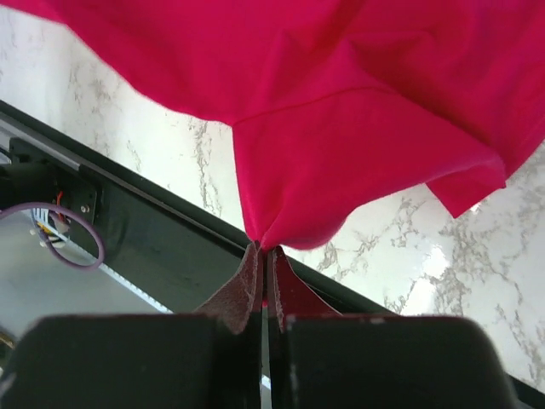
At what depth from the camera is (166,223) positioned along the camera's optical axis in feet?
1.285

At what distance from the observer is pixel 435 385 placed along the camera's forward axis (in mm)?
30

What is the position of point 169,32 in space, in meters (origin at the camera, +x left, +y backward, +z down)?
(0.087, -0.285, -0.149)

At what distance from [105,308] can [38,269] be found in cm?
16.4

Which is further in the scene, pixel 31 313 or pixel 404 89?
pixel 31 313

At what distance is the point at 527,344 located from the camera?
9.77 inches

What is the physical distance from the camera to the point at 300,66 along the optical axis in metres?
0.259

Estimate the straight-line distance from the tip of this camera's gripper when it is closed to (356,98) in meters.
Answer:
0.155

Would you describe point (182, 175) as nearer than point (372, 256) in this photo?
No

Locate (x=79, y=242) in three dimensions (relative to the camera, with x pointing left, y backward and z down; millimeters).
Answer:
(274, -473, 53)

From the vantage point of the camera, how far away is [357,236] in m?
0.292

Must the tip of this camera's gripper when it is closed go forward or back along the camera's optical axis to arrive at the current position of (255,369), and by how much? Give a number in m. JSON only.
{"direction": "back", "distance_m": 0.091}

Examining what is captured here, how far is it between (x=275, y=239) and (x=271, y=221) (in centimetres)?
1.3

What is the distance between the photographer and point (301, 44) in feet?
0.833

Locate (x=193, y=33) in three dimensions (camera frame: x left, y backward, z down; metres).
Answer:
(0.065, -0.279, -0.145)

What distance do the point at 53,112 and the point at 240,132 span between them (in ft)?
1.072

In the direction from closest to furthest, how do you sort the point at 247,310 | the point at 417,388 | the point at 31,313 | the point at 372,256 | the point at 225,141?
the point at 417,388
the point at 247,310
the point at 372,256
the point at 225,141
the point at 31,313

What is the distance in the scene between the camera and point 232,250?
35.8 cm

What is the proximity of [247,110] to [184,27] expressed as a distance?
8.8cm

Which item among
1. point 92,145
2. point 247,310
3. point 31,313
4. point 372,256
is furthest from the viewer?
point 31,313

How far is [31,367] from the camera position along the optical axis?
0.031 metres

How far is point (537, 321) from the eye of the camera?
0.242 metres

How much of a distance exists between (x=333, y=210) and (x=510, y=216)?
0.516 feet

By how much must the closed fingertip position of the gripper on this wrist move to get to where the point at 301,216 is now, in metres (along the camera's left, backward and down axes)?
(-0.016, -0.008, -0.016)

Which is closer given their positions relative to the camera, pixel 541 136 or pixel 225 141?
pixel 541 136

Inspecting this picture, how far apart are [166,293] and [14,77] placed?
15.14 inches

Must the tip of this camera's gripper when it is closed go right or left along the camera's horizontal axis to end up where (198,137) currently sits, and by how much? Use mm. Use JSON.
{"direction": "left", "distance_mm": 74}
